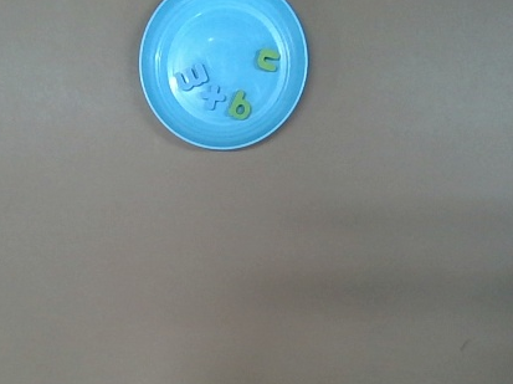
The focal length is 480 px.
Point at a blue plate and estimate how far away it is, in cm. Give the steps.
Pixel: (172, 100)
Edges: (139, 62), (308, 62)
Size in the image = 308 − 139 = 169 px
Physical size ≈ 20.1 cm
Depth = focal length × physical size / size in the image = 480 × 20.1 / 169 = 57.1 cm
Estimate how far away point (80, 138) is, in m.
0.614
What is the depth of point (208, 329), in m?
0.659
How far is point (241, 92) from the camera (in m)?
0.592
